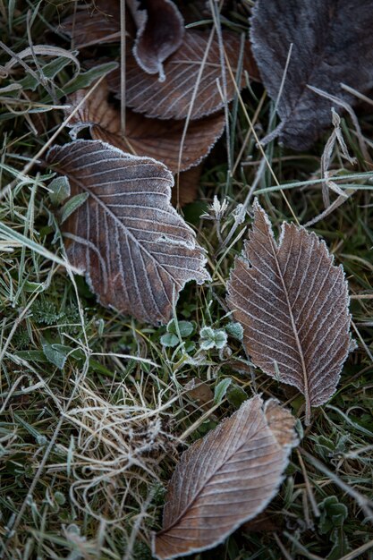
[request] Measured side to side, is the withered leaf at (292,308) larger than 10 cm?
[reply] No.
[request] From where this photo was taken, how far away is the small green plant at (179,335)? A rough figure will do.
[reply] 39 cm.
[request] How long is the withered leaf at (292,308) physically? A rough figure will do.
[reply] 9 cm.
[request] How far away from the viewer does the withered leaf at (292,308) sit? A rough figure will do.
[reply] 38 cm.
